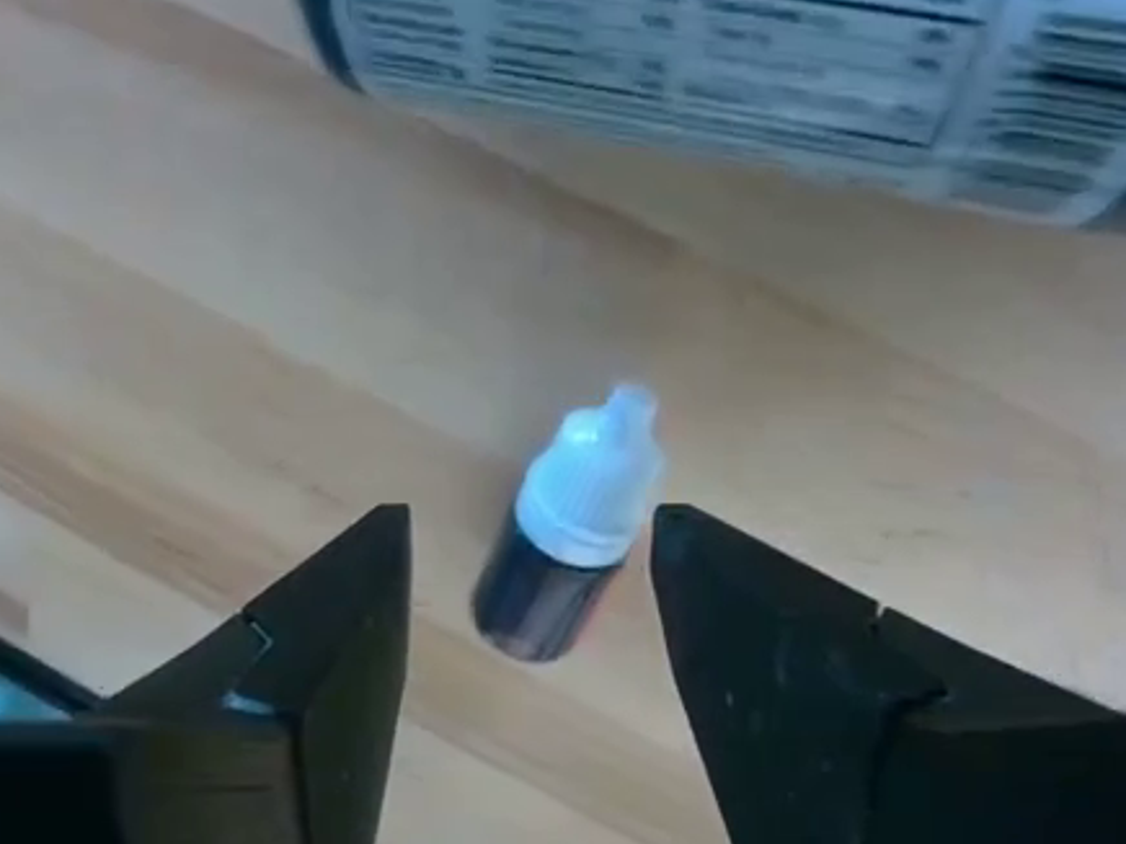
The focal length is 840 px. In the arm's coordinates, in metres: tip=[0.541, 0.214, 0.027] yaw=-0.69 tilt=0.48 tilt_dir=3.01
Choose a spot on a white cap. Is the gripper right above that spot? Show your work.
White cap: at (564, 530)
Going straight down, the gripper lands at: (562, 530)
Offset right in the image ≈ 0.000 m
Offset up in the image ≈ 0.000 m
Image right, in the arm's axes = (cos(yaw), sin(yaw)) = (cos(-0.69), sin(-0.69)) = (0.771, -0.637)
Image up, in the arm's axes = (-sin(yaw), cos(yaw)) = (0.637, 0.771)
Move = offset right * image right + offset up * image up = 0.000 * (0.771, -0.637) + 0.000 * (0.637, 0.771) = (0.000, 0.000) m
New position = tip + move = (0.541, 0.214) + (0.000, 0.000) = (0.541, 0.214) m
Distance to move = sqrt(0.000^2 + 0.000^2) = 0.000 m
Lined up (within 0.02 m)? 0.000 < 0.02, so yes
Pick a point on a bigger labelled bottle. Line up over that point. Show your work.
Bigger labelled bottle: at (786, 63)
Going straight down, the gripper lands at: (562, 530)
Offset right in the image ≈ 0.017 m
Offset up in the image ≈ 0.064 m
Image right, in the arm's axes = (cos(yaw), sin(yaw)) = (cos(-0.69), sin(-0.69)) = (0.771, -0.637)
Image up, in the arm's axes = (-sin(yaw), cos(yaw)) = (0.637, 0.771)
Move = offset right * image right + offset up * image up = 0.017 * (0.771, -0.637) + 0.064 * (0.637, 0.771) = (0.054, 0.039) m
New position = tip + move = (0.541, 0.214) + (0.054, 0.039) = (0.595, 0.253) m
Distance to move = sqrt(0.054^2 + 0.039^2) = 0.067 m
Lined up before the move (within 0.02 m)? 0.067 >= 0.02, so no
